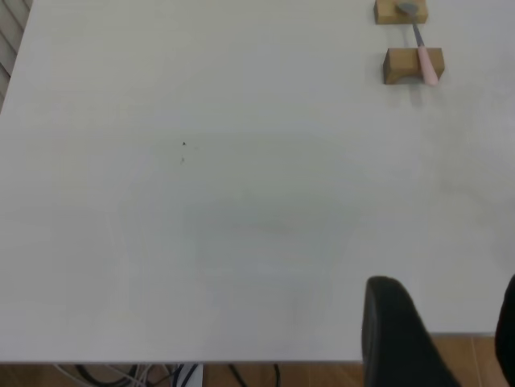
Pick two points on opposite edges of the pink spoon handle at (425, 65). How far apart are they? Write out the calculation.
Real span ≈ 5.0 cm
Edge pixels: (419, 46), (433, 86)
Apparent span = √((433 − 419)² + (86 − 46)²) = 42 px
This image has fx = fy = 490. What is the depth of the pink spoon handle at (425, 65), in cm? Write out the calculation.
Depth = focal length × real span / apparent span = 490 × 5.0 / 42 = 58.3 cm
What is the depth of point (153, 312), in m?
0.479
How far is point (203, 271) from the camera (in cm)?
49.5
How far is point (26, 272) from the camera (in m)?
0.499
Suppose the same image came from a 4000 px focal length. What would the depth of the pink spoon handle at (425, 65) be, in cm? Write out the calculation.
Depth = focal length × real span / apparent span = 4000 × 5.0 / 42 = 476.2 cm
